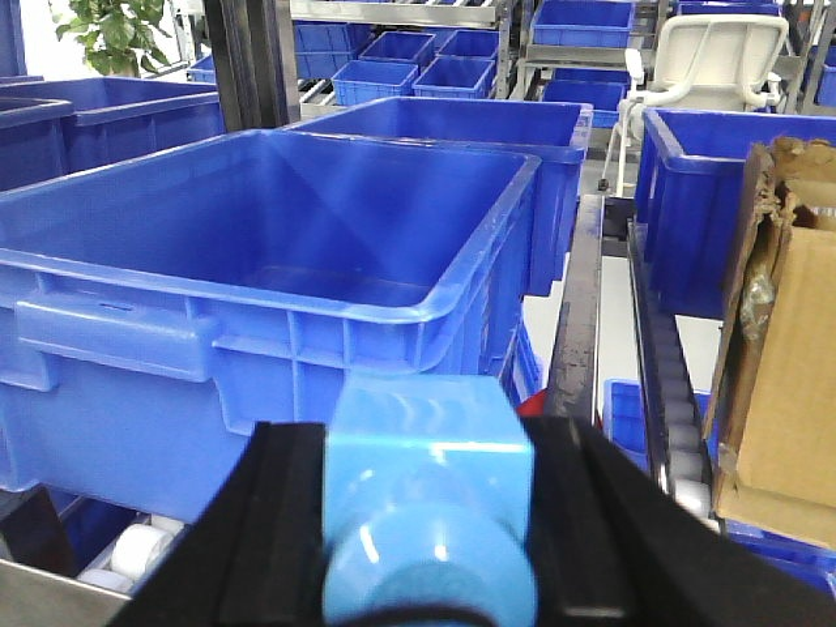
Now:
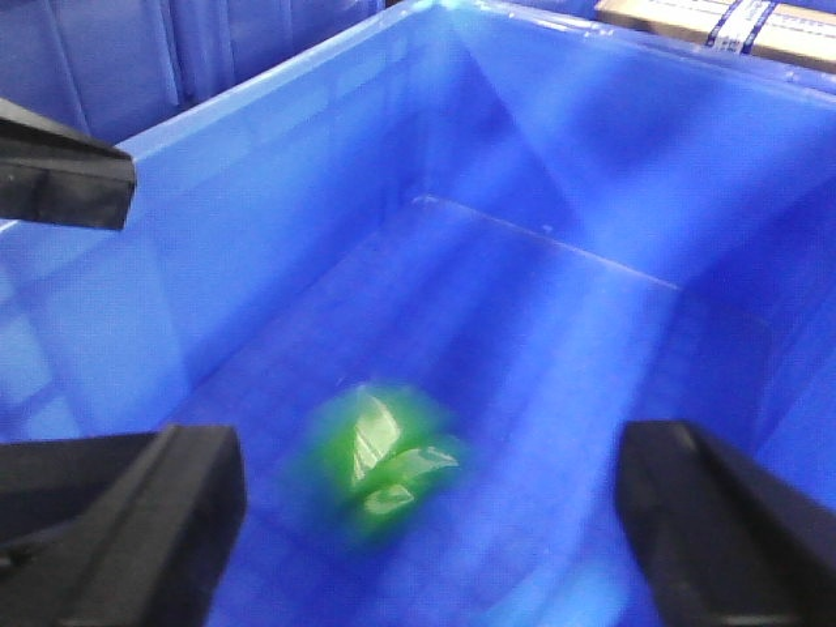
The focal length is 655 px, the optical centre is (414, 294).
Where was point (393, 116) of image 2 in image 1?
[238, 198]
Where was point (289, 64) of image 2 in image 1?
[164, 154]
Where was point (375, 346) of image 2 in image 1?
hidden
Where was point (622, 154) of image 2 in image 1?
[390, 207]
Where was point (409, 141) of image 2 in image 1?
[252, 218]
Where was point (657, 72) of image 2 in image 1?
[394, 151]
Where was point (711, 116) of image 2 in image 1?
[431, 172]
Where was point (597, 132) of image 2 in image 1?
[372, 196]
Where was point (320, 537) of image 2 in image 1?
hidden
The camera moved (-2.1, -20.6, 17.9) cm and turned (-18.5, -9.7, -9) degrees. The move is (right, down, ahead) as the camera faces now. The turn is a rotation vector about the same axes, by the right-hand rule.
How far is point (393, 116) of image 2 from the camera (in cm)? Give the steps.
Match in image 1: (238, 198)
Lens distortion: small
Corrected for the turn = (238, 198) rotated by (18.5, 9.7, 9) degrees = (376, -51)
Disparity in y = -51 - 116 = -167 px
Pixels from centre = -51 - 294 = -345 px
Depth = (focal length * move down - pixels from centre * move ahead) / disparity = (655 * (-20.6) - (-345) * 17.9) / (-167) = (-13493 - (-6175.5)) / (-167) = -7317.5 / (-167) = 43.8 cm
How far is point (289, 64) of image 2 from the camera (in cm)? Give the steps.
Match in image 1: (164, 154)
Lens distortion: small
Corrected for the turn = (164, 154) rotated by (18.5, 9.7, 9) degrees = (304, -113)
Disparity in y = -113 - 64 = -177 px
Pixels from centre = -113 - 294 = -407 px
Depth = (focal length * move down - pixels from centre * move ahead) / disparity = (655 * (-20.6) - (-407) * 17.9) / (-177) = (-13493 - (-7285.3)) / (-177) = -6207.7 / (-177) = 35.1 cm
